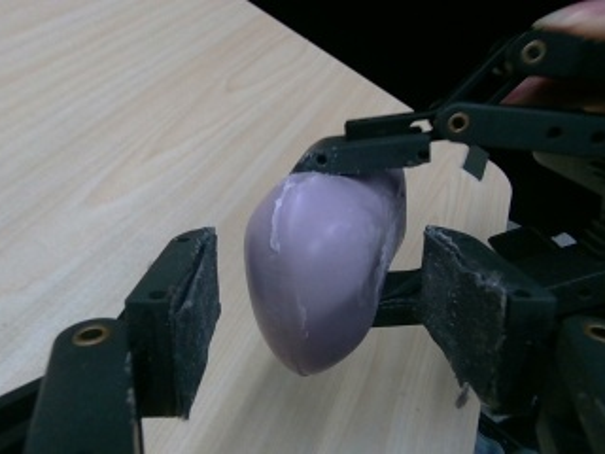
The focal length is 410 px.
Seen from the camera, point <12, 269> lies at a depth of 19 cm.
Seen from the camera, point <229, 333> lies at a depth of 21 cm.
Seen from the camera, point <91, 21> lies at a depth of 31 cm.
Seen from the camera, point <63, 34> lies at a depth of 29 cm.
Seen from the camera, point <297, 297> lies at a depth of 9 cm.
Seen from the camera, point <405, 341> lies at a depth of 25 cm.
